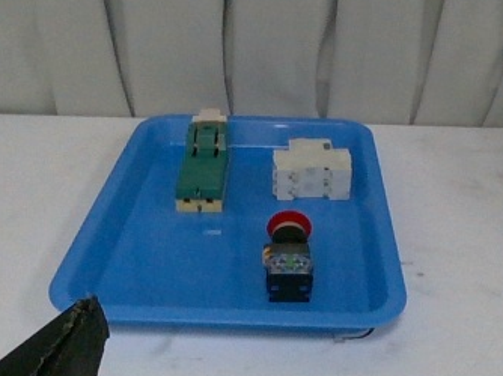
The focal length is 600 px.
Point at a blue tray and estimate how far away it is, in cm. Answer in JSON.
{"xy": [136, 262], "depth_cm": 50.9}
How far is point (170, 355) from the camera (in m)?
0.425
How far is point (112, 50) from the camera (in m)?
0.677
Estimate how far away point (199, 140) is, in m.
0.621
